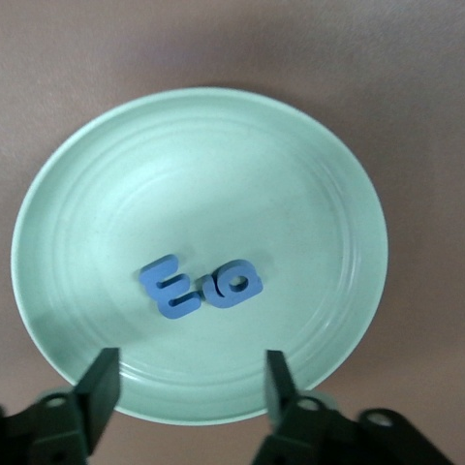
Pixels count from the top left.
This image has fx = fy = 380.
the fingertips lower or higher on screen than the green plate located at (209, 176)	lower
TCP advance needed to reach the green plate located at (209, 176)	47mm
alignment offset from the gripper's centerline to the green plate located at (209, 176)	7mm right, then 91mm up
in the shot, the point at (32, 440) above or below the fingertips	below
